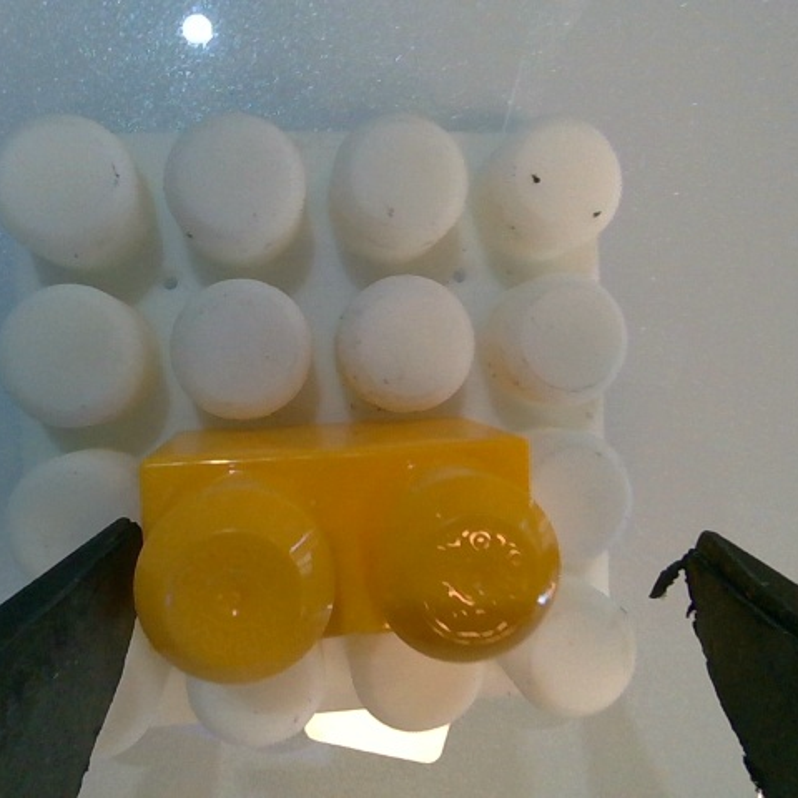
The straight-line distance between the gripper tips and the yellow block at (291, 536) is 1.0 in.
